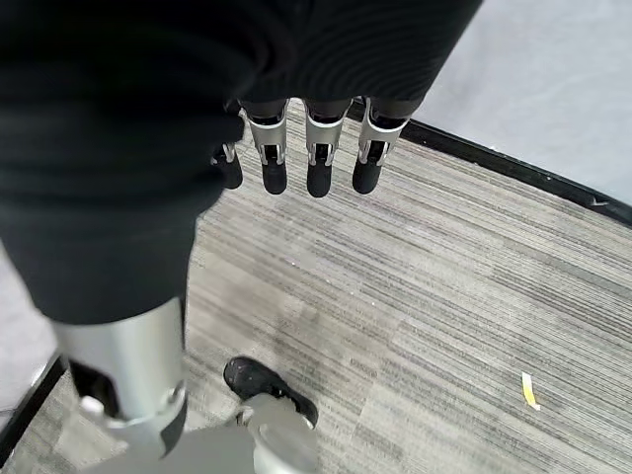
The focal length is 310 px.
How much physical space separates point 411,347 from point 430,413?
114mm

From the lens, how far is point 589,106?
0.503 meters

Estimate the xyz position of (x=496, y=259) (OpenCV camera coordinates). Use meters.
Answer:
(0.393, 0.014, 0.630)

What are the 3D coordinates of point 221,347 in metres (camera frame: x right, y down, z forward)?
(-0.158, 0.190, 0.623)

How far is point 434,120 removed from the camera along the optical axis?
2.184 ft

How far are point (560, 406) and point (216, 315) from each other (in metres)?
0.650

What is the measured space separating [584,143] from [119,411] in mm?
768

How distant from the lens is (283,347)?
613 mm

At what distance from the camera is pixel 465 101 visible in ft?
1.955

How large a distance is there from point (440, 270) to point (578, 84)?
14.41 inches

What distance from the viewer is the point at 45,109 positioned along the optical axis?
0.039 metres

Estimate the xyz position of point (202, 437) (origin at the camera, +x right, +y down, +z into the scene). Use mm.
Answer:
(-82, 157, 264)

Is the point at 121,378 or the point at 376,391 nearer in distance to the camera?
the point at 121,378

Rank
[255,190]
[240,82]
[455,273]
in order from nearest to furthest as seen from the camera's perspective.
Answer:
[240,82], [455,273], [255,190]

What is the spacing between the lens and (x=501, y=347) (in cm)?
58.1

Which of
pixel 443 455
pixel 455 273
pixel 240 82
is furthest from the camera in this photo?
pixel 455 273

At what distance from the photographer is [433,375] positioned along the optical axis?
574mm

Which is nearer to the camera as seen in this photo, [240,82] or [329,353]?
[240,82]

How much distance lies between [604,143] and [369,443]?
0.667 metres

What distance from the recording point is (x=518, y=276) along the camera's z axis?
0.616m

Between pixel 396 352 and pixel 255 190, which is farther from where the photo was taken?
pixel 255 190

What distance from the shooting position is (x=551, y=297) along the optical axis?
0.600m

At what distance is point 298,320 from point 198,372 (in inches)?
8.66
